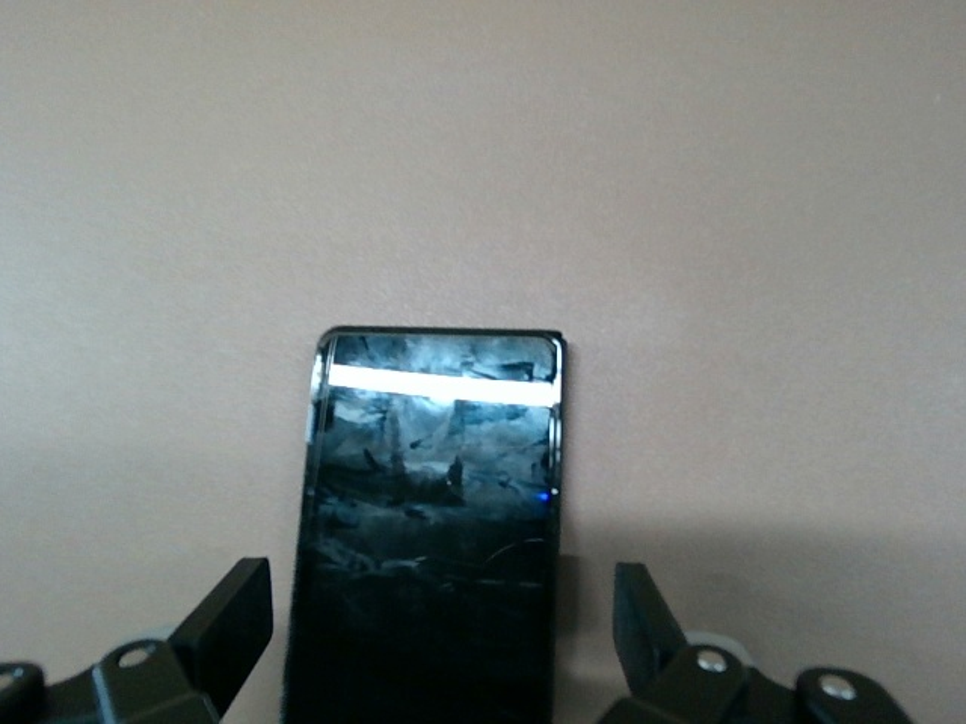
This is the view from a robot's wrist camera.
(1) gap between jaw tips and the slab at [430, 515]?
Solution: 1.9 cm
